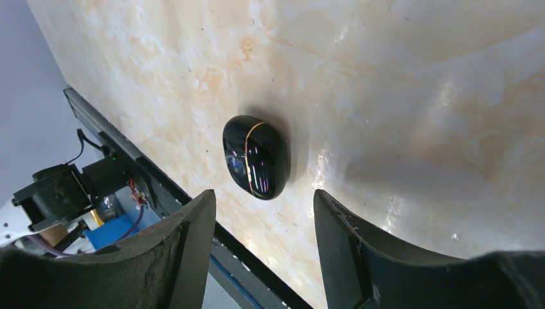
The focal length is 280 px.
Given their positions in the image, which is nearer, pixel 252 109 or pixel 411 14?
pixel 411 14

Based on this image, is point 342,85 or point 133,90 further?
point 133,90

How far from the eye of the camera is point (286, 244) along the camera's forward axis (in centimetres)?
22.6

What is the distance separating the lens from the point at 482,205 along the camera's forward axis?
0.337 ft

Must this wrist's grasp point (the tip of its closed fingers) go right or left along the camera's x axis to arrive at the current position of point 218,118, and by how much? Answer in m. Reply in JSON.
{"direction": "left", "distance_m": 0.037}

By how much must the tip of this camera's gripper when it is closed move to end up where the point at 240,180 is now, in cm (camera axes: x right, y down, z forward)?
(-1.6, -0.5, 2.6)

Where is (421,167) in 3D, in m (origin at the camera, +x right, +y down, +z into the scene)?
(0.061, 0.004, 0.113)

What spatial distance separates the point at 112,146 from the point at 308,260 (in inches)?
17.34

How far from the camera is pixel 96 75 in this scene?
400 millimetres

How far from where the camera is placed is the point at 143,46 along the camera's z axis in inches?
9.63

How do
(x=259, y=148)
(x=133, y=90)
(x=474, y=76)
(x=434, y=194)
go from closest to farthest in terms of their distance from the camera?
(x=474, y=76), (x=434, y=194), (x=259, y=148), (x=133, y=90)

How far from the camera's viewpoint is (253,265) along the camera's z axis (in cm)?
31.0

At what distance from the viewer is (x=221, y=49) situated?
170 mm

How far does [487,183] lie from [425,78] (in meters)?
0.04

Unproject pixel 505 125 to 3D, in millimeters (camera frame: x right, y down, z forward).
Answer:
(74, -10, 87)

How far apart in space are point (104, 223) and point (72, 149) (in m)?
0.27

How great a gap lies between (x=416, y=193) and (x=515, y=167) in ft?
0.12

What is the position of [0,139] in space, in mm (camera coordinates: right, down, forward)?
(-598, -37, 604)

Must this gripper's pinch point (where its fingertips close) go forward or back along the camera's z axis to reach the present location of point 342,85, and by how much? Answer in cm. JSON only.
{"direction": "back", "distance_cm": 2.7}

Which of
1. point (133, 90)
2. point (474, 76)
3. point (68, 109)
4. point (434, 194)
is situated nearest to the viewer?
point (474, 76)

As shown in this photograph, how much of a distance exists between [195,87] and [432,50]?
16.8 centimetres

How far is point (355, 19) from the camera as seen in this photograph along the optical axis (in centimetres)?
10.5

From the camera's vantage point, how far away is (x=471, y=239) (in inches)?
4.40

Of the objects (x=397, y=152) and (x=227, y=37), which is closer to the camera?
(x=397, y=152)

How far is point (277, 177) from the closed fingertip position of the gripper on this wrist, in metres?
0.02

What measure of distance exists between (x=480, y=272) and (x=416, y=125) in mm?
80

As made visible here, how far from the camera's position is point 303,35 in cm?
12.5
